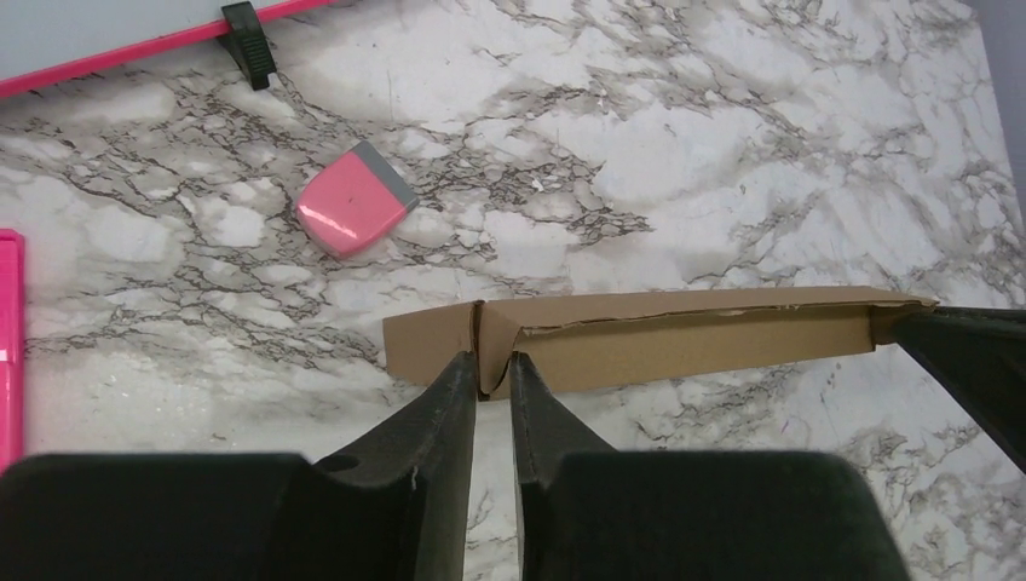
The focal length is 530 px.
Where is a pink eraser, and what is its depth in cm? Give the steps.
Position in the image: (357, 199)
Edge pixels: (311, 237), (393, 169)
Span in the image = √((393 - 311)² + (237 - 169)²) = 107 px
Real span ≈ 5.4 cm
Distance from the camera = focal length · real span / span in the image = 530 · 5.4 / 107 = 26.7 cm
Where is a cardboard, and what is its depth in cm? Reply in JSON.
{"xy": [600, 339], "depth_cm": 19.0}
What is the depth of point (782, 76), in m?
0.46
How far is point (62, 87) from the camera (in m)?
0.23
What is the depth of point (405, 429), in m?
0.09
